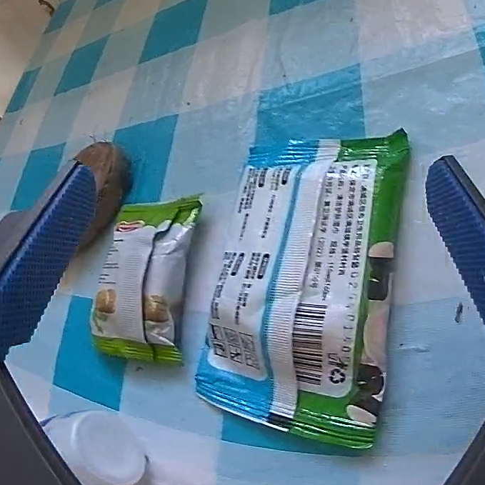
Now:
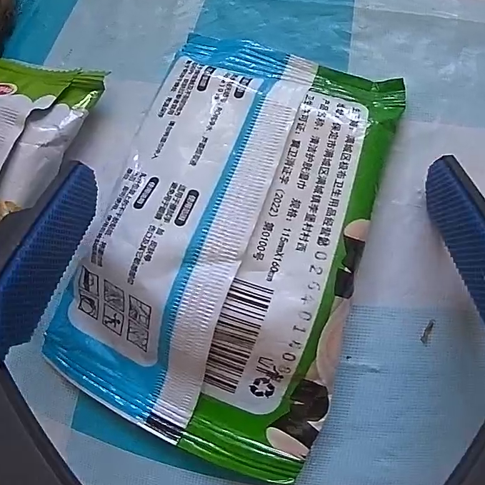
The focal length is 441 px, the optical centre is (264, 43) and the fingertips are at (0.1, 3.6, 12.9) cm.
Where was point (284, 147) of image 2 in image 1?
[318, 208]
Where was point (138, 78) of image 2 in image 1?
[224, 190]
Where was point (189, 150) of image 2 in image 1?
[260, 229]
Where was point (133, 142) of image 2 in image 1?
[227, 234]
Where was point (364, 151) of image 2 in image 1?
[376, 194]
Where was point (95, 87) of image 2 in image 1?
[195, 206]
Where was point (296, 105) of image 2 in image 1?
[322, 176]
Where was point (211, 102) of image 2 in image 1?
[268, 192]
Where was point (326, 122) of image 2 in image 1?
[345, 182]
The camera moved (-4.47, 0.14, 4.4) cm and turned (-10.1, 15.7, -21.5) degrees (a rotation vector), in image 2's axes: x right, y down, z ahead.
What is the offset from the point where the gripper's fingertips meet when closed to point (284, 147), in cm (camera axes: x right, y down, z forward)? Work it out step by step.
Match in image 1: (318, 208)
Lens distortion: small
Without the rotation = (318, 208) rotated by (10.1, -15.7, 21.5) degrees = (151, 113)
Disparity in x = 151 - 284 = -133 px
Pixels from centre = 151 - 264 = -113 px
Depth = (focal length * move right - pixels from centre * move ahead) / disparity = (441 * (-4.47) - (-113) * 4.4) / (-133) = (-1971.27 - (-497.2)) / (-133) = -1474.07 / (-133) = 11.1 cm
Right of the camera = (x - centre x) * depth / focal length = (284 - 264) * 11.1 / 441 = 0.5 cm
Down from the camera = (y - centre y) * depth / focal length = (147 - 43) * 11.1 / 441 = 2.6 cm
Offset = (right, down, depth) - fingertips = (0.5, 2.6, 11.1) - (0.1, 3.6, 12.9) = (0.4, -1.0, -1.8) cm
Between the fingers? maybe
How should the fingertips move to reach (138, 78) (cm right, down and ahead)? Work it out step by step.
Match in image 1: (224, 190)
Lens distortion: small
Without the rotation = (224, 190) rotated by (10.1, -15.7, 21.5) degrees = (62, 68)
Disparity in x = 62 - 138 = -76 px
Pixels from centre = 62 - 264 = -202 px
Depth = (focal length * move right - pixels from centre * move ahead) / disparity = (441 * (-4.47) - (-202) * 4.4) / (-76) = (-1971.27 - (-888.8)) / (-76) = -1082.47 / (-76) = 14.2 cm
Right of the camera = (x - centre x) * depth / focal length = (138 - 264) * 14.2 / 441 = -4.1 cm
Down from the camera = (y - centre y) * depth / focal length = (78 - 43) * 14.2 / 441 = 1.1 cm
Offset = (right, down, depth) - fingertips = (-4.1, 1.1, 14.2) - (0.1, 3.6, 12.9) = (-4.2, -2.5, 1.3) cm
Between the fingers? no
